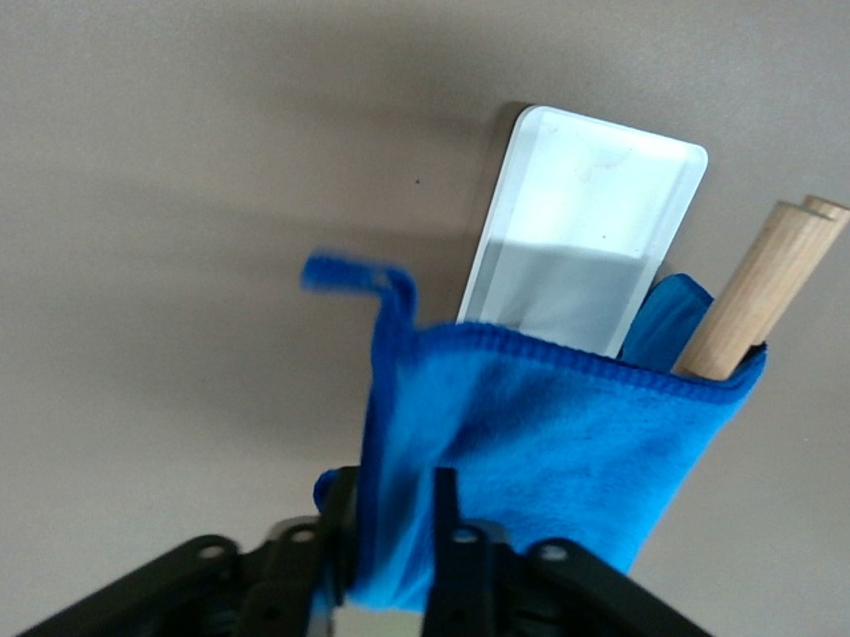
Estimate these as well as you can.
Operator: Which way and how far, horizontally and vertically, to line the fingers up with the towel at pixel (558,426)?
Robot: 5.0 centimeters right, 3.1 centimeters up
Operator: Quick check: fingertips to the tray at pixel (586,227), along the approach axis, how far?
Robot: 12.2 centimeters
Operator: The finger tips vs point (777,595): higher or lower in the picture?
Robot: higher
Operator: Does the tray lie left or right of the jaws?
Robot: right
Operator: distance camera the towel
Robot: 15.7 centimeters
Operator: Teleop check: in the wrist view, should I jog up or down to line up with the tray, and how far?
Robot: 10.4 centimeters up
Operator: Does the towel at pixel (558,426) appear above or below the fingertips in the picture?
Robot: above
